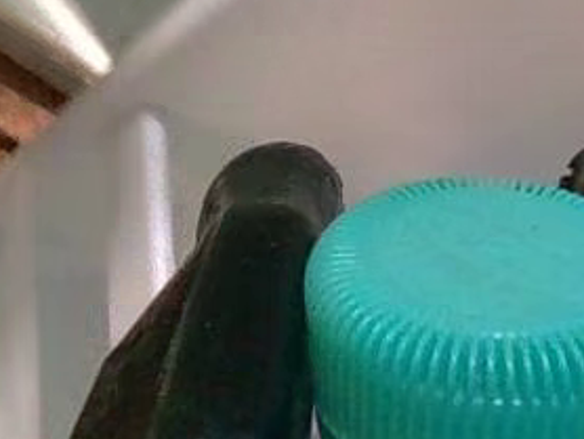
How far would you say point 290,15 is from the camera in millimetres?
189

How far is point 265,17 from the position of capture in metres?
0.192

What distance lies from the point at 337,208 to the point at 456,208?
1.6cm

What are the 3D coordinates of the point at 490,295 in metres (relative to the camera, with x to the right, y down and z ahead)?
(0.015, 0.006, 0.063)

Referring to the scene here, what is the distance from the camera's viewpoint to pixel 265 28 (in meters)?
0.193

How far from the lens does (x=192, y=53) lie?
0.678 ft

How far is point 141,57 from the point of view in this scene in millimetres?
216

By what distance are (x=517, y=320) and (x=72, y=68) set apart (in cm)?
38.7

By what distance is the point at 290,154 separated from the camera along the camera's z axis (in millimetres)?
90

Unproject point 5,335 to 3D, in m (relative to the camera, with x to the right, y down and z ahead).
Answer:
(-0.082, 0.033, 0.259)

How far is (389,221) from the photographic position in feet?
0.237

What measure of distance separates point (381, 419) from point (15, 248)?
0.217 metres

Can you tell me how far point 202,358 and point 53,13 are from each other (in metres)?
0.374

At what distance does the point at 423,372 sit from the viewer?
0.194ft

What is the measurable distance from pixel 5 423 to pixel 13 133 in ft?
0.630

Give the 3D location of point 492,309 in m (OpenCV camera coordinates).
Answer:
(0.015, 0.007, 0.061)

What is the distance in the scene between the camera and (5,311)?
26.0cm
